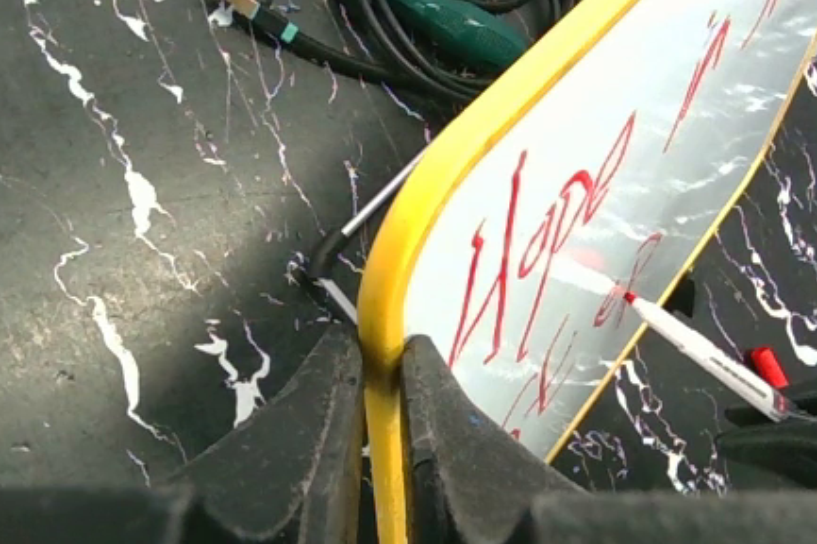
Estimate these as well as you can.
fingers to the marker @ (x=787, y=412) forward along the gripper's axis:
7.7 cm
lateral correction for the marker @ (x=787, y=412):
16.3 cm right
